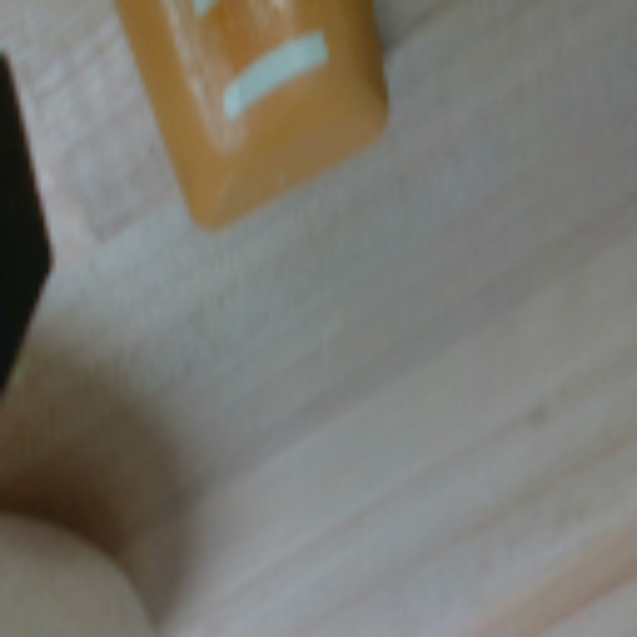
Say how far the spot at [515, 281] is from the spot at [470, 82]. [meters] Roughly is fine.
The distance is about 0.05 m.
Along the viewing direction, how far away is the spot at [316, 614]? [meters] Roughly is fine.
0.22 m or so.
Tell me if the spot at [515, 281] is nearer to the camera than 0.1 m.
No.
What distance separates the spot at [201, 470] from the spot at [425, 475]? [meters] Roughly is fine.
Roughly 0.08 m.
Measure the straight-line distance from the spot at [47, 186] to the spot at [500, 370]. [meters] Roughly is fine.
They're about 0.14 m apart.
does the camera sit more than 0.35 m from the spot at [470, 82]
No.
What's the camera depth reading for the spot at [47, 186]? [meters] Roughly is fine.
Approximately 0.14 m.
The spot at [425, 475] is how far from the camera? [meters] Roughly is fine.
Approximately 0.21 m.
